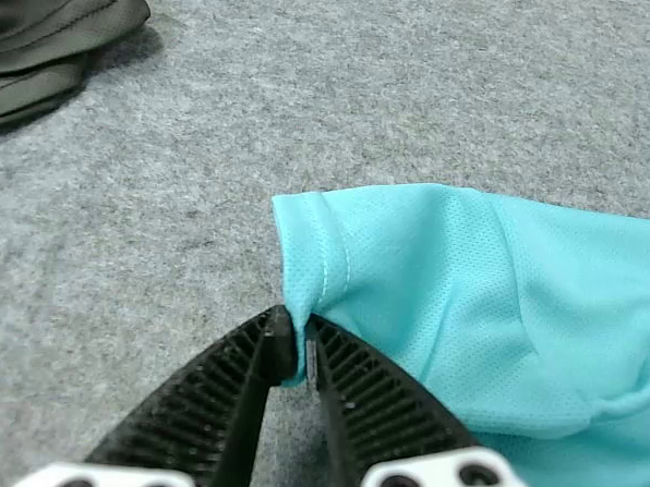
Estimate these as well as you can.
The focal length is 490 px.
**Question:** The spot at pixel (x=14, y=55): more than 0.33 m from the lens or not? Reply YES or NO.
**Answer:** NO

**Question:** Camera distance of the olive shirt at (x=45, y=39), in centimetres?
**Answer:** I'd say 20.7 cm.

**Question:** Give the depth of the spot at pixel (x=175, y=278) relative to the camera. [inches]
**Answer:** Close to 6.9 in.

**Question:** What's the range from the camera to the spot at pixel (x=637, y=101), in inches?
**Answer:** I'd estimate 9.4 in.

